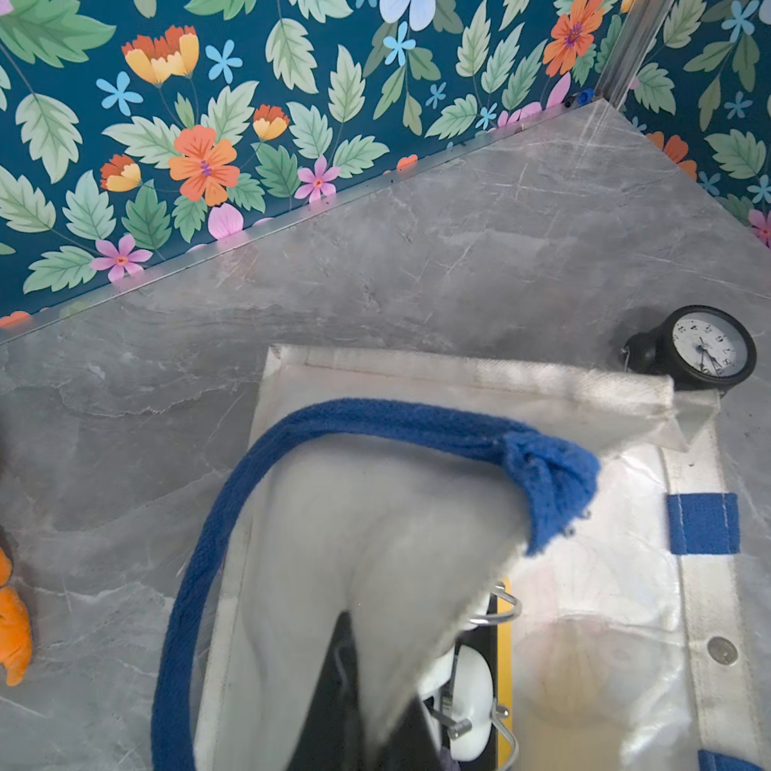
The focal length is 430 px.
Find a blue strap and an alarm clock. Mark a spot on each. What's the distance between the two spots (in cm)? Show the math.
Blue strap: at (704, 518), depth: about 30.7 cm
Alarm clock: at (700, 349), depth: about 39.8 cm
Difference in the image plane: about 13.8 cm
Depth difference = 39.8 - 30.7 = 9.1 cm
Straight-line distance = sqrt(difference in the image plane^2 + depth difference^2) = sqrt(13.8^2 + 9.1^2) = 16.5 cm
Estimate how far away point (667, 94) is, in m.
0.60
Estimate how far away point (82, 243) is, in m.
0.45
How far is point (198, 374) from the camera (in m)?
0.44
